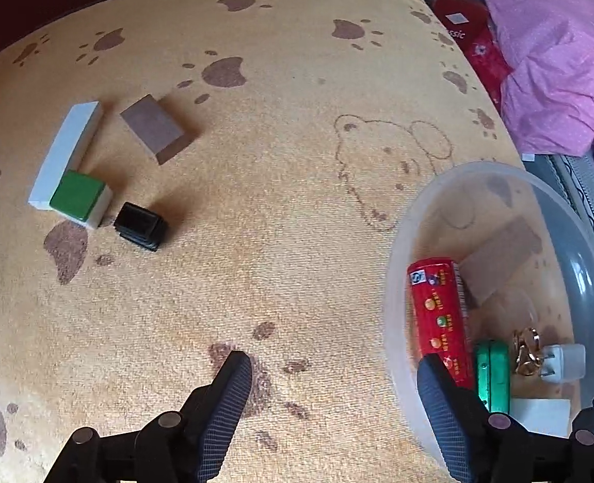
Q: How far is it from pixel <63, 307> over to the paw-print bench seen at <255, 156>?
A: about 16.3 centimetres
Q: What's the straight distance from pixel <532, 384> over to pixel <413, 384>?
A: about 12.8 centimetres
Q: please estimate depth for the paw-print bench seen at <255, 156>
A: about 21.1 centimetres
